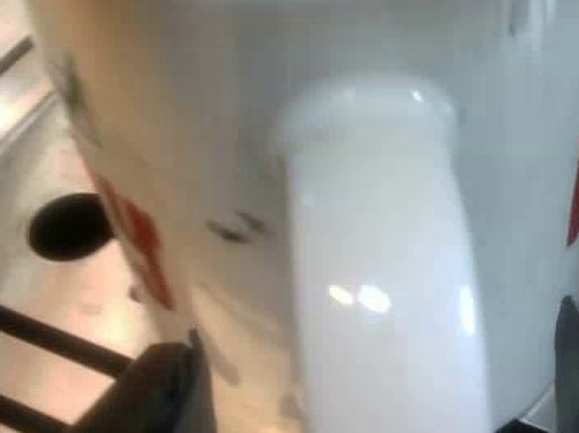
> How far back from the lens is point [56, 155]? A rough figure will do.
0.23 m
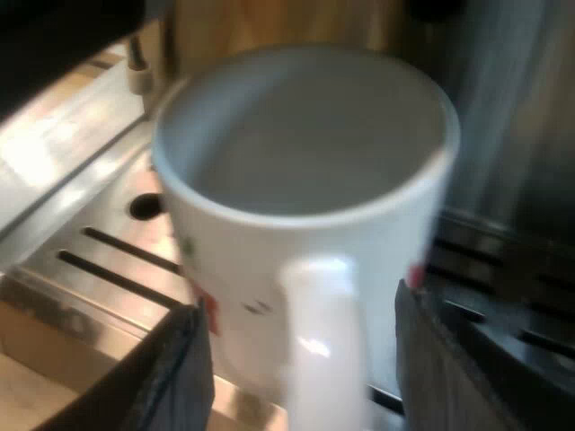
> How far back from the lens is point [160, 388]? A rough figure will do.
0.09 m
